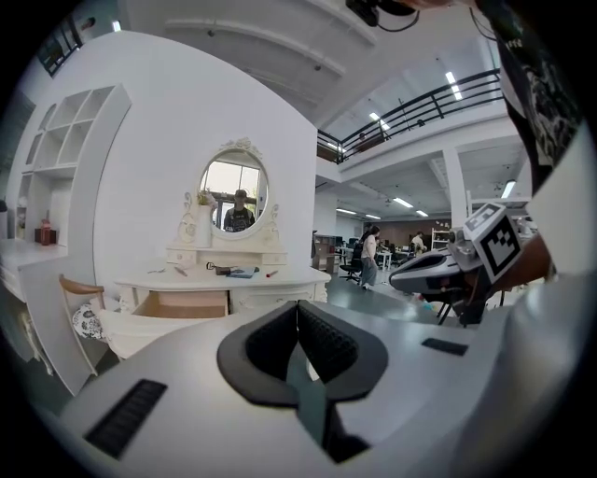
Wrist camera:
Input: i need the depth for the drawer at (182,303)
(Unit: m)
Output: 0.468 m.
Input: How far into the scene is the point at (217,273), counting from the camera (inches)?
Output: 22.2 in.
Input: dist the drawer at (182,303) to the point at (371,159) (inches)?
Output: 141.9 in.
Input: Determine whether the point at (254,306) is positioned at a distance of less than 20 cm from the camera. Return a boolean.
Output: False
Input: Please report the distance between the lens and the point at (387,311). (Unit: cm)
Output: 170.4 cm.
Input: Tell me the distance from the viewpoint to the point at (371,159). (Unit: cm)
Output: 263.2 cm.
